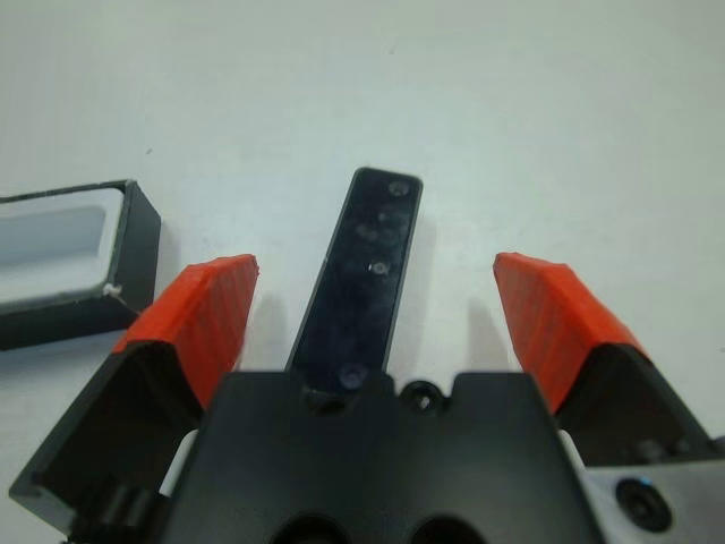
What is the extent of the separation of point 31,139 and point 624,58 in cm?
35.3

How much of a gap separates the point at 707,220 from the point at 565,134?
7.8 centimetres

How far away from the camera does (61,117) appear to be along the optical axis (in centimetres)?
17.2

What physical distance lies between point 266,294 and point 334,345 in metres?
0.042

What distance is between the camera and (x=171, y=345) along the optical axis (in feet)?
0.231

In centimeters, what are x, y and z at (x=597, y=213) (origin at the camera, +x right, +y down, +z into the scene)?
(10.2, -3.6, 15.3)

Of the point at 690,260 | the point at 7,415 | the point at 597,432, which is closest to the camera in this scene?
the point at 597,432

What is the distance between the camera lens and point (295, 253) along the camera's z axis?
0.137 metres

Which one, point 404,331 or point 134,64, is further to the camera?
point 134,64

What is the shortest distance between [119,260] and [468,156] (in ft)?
0.500

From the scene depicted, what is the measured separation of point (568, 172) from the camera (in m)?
0.165

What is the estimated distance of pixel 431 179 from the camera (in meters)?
0.159

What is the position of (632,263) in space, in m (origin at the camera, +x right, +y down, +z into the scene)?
(0.109, -0.012, 0.141)

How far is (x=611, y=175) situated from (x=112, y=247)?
0.699 ft

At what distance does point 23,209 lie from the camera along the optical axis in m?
0.111

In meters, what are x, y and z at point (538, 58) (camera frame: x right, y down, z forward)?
(0.106, -0.150, 0.214)

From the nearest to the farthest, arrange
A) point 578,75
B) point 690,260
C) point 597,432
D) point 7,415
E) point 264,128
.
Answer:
point 597,432 → point 7,415 → point 690,260 → point 264,128 → point 578,75

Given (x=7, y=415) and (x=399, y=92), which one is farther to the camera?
(x=399, y=92)

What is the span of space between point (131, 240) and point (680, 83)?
318mm

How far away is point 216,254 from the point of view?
0.135 meters

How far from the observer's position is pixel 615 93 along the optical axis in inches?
7.84

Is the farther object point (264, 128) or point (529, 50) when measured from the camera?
point (529, 50)

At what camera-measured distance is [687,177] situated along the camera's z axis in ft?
0.549
